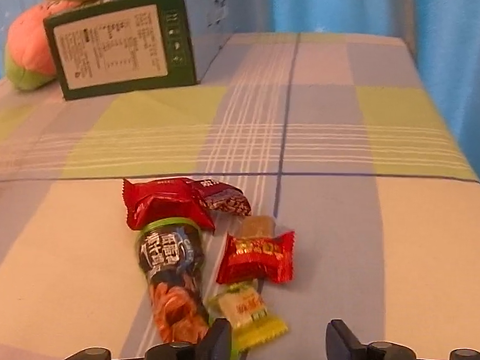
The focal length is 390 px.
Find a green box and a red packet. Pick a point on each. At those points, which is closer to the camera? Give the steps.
Green box: pixel (151, 35), depth ≈ 39.5 cm
Red packet: pixel (253, 257), depth ≈ 22.8 cm
Compare the depths: 22.8 < 39.5
Closer: red packet
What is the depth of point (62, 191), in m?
0.315
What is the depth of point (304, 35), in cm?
56.7
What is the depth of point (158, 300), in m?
0.203
